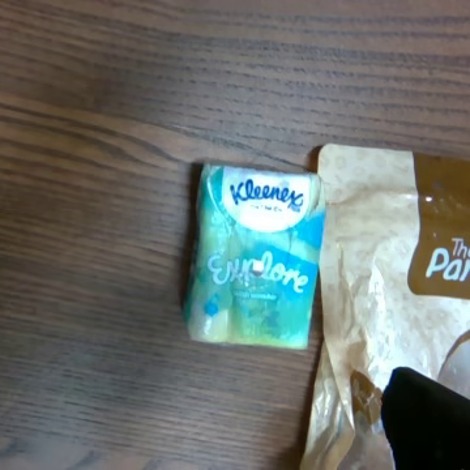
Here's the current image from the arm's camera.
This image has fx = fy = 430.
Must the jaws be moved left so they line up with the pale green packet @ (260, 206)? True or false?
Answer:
false
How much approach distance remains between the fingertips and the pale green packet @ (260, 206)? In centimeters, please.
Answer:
8.7
